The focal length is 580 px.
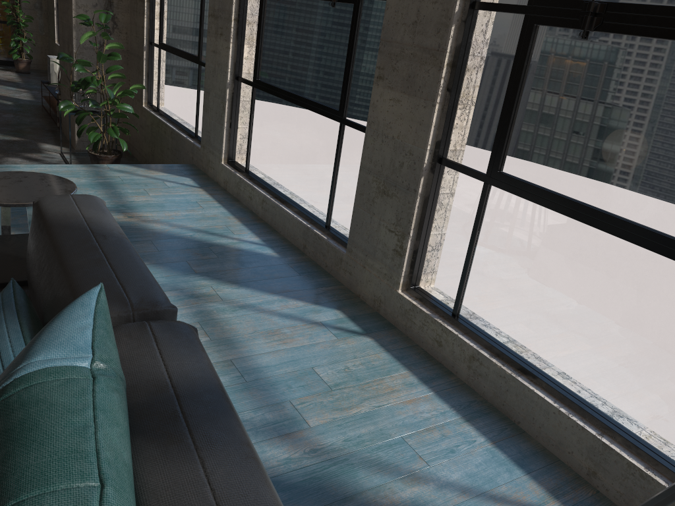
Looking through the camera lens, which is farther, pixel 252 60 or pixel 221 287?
pixel 252 60

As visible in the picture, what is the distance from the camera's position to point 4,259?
199cm

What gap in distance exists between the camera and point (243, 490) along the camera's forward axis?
0.82m

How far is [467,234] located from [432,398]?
2.25 ft

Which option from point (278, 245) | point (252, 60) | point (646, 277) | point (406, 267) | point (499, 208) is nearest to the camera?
point (646, 277)

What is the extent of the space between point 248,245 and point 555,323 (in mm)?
1911

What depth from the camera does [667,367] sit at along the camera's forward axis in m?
1.78

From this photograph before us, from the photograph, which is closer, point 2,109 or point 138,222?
point 138,222

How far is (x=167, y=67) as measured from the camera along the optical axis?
5593mm

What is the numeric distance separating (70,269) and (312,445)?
98cm

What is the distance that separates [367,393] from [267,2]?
268 cm

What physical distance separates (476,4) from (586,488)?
1803 millimetres

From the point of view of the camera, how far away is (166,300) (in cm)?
131

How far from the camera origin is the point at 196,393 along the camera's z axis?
100 centimetres

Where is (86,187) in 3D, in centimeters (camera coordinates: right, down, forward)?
(-173, -45, 401)

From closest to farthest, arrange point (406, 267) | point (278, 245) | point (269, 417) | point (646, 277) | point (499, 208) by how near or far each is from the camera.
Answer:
point (646, 277)
point (269, 417)
point (499, 208)
point (406, 267)
point (278, 245)

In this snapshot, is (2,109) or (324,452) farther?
(2,109)

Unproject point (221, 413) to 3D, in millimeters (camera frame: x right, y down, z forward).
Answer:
(-192, 266, 969)

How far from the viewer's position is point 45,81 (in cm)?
833

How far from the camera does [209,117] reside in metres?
4.57

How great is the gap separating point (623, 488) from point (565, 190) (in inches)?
38.8

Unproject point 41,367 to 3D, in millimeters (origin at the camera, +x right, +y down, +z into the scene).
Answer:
(-422, 163, 835)

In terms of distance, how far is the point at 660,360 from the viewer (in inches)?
70.6
